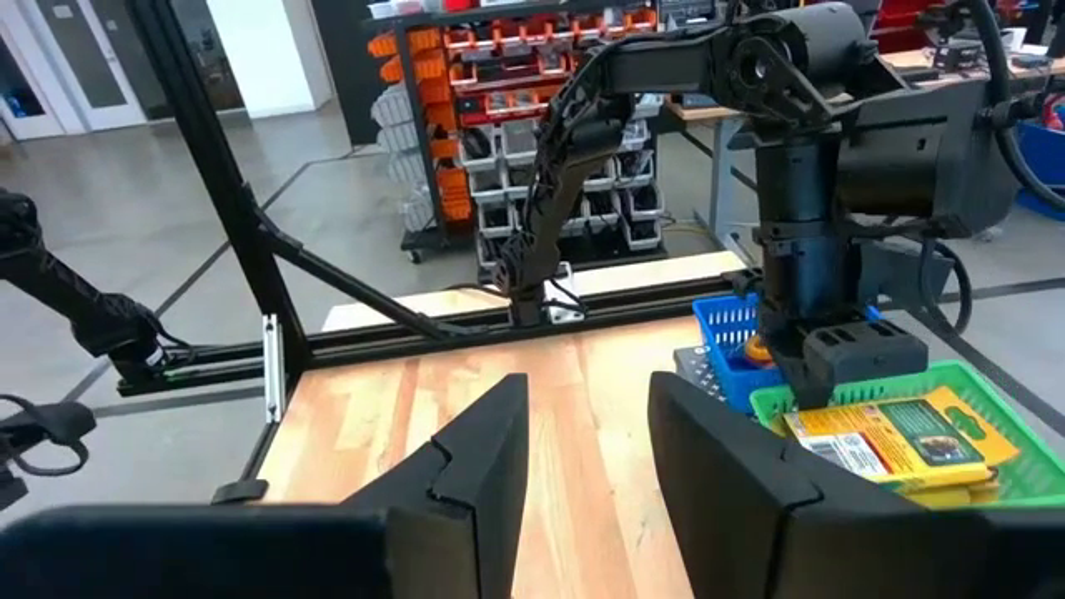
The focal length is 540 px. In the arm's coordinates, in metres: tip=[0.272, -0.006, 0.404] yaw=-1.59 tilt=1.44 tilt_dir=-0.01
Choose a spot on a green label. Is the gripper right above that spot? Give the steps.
Green label: at (934, 438)
Where the gripper would land: below the picture
Offset right in the picture ≈ 0.229 m
Offset up in the picture ≈ 0.180 m
Picture right, in the arm's axes = (cos(yaw), sin(yaw)) = (cos(-1.59), sin(-1.59)) = (-0.019, -1.000)
Picture up, in the arm's axes = (-sin(yaw), cos(yaw)) = (1.000, -0.019)
Move = offset right · picture right + offset up · picture up = 0.229 · (-0.019, -1.000) + 0.180 · (1.000, -0.019) = (0.176, -0.232) m
Goal = tip + move = (0.272, -0.006) + (0.176, -0.232) = (0.448, -0.238) m
Length of the move = √(0.176² + (-0.232)²) = 0.291 m
Lined up (within 0.02 m)? 0.291 ≥ 0.02, so no
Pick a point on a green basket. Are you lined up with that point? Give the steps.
Green basket: at (1034, 473)
Where the gripper would land: below the picture
Offset right in the picture ≈ 0.270 m
Offset up in the picture ≈ 0.152 m
Picture right, in the arm's axes = (cos(yaw), sin(yaw)) = (cos(-1.59), sin(-1.59)) = (-0.019, -1.000)
Picture up, in the arm's axes = (-sin(yaw), cos(yaw)) = (1.000, -0.019)
Move = offset right · picture right + offset up · picture up = 0.270 · (-0.019, -1.000) + 0.152 · (1.000, -0.019) = (0.147, -0.273) m
Goal = tip + move = (0.272, -0.006) + (0.147, -0.273) = (0.419, -0.279) m
Length of the move = √(0.147² + (-0.273)²) = 0.310 m
Lined up (within 0.02 m)? 0.310 ≥ 0.02, so no
